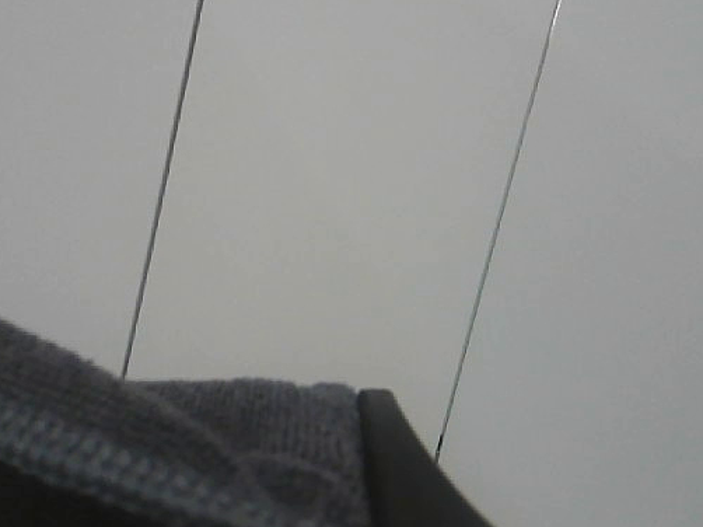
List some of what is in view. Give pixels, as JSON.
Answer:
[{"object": "towel", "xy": [112, 454]}]

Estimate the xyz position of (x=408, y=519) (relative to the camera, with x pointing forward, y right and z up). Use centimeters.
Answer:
(7.8, 0.6, -2.8)

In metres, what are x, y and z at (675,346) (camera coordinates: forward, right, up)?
(0.525, 0.241, -0.062)

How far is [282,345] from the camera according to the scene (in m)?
0.553

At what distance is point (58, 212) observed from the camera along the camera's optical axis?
0.554m

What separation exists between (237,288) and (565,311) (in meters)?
0.252

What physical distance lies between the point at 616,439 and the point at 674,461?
4.5 cm

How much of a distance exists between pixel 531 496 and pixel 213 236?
1.049 ft

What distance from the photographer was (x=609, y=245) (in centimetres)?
52.1

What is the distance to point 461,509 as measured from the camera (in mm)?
82

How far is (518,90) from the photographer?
20.23 inches

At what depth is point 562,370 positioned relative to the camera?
1.753ft

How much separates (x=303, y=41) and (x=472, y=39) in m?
0.125

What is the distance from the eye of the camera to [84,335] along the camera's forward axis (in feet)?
1.864

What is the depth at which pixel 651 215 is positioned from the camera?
0.516 metres
